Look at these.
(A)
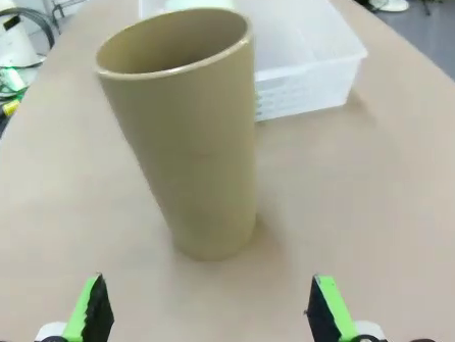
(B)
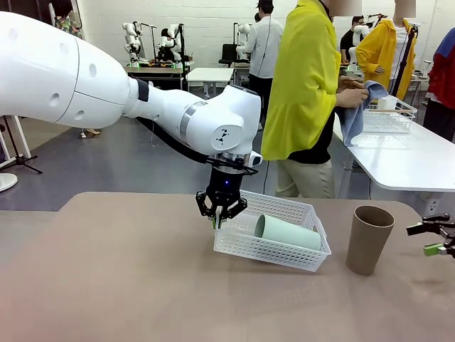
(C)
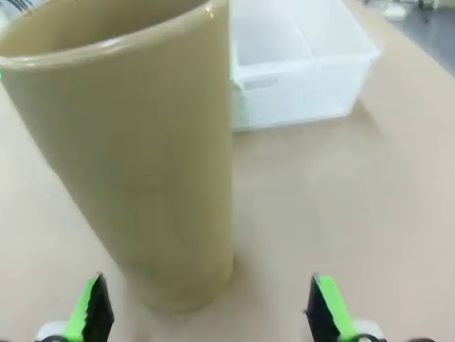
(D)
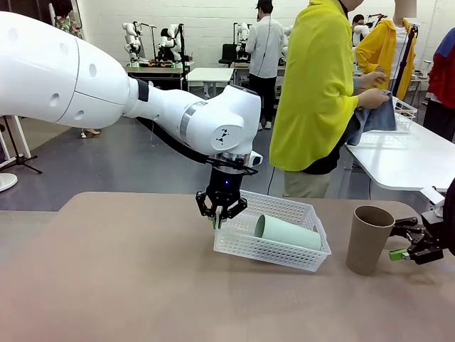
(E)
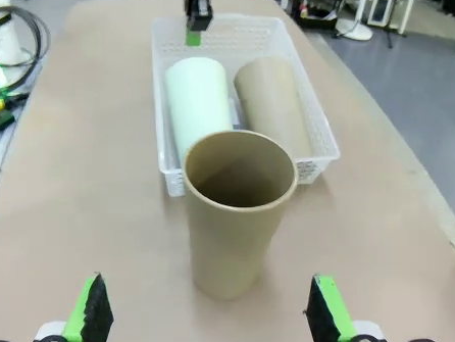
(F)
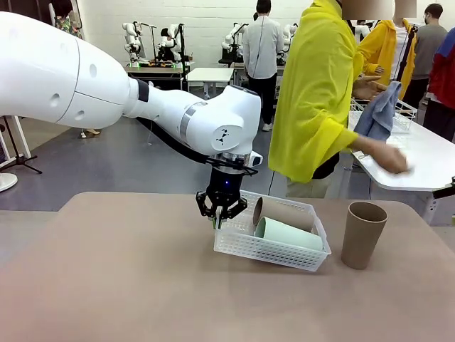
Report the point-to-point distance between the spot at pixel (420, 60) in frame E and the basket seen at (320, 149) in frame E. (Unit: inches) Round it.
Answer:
117 inches.
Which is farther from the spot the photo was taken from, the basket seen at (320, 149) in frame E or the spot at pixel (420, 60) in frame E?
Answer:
The spot at pixel (420, 60) in frame E.
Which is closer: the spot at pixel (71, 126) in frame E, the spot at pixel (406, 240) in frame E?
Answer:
The spot at pixel (406, 240) in frame E.
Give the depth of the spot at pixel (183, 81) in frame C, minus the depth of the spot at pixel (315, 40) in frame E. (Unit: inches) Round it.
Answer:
-106 inches.
